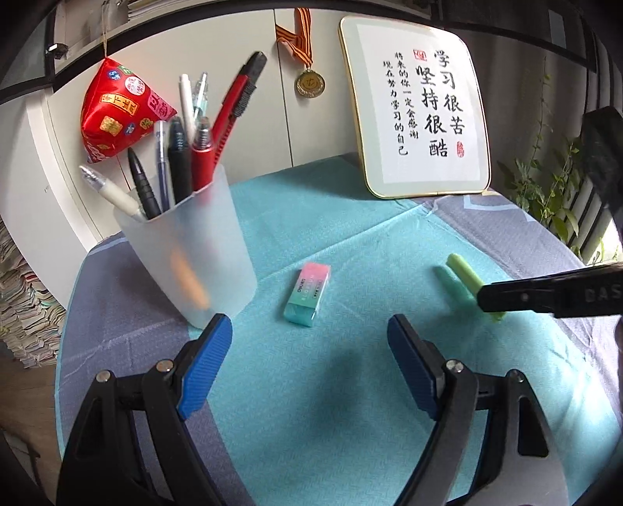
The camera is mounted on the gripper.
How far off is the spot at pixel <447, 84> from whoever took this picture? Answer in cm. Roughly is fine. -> 21 centimetres
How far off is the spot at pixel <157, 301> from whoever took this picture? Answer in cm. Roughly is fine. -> 17 centimetres
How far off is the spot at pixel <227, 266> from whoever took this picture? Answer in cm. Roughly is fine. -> 14 centimetres
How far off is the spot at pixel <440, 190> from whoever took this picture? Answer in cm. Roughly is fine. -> 25 centimetres
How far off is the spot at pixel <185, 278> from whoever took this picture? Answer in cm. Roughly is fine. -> 12 centimetres
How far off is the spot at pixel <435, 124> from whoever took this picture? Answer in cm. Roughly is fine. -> 23 centimetres
